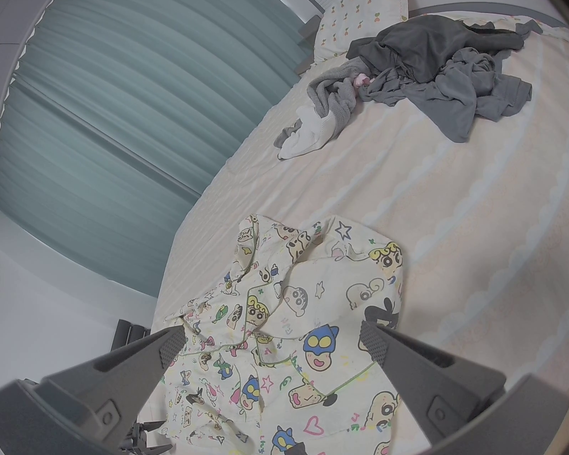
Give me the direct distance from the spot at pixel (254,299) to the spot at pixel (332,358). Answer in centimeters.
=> That's roughly 15.7 cm.
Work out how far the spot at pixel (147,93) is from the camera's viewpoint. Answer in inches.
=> Depth: 38.0 in.
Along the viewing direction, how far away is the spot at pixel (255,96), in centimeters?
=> 124.1 cm, roughly.
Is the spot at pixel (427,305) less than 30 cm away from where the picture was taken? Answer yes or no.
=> Yes.
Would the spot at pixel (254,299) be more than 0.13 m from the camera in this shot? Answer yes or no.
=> Yes.
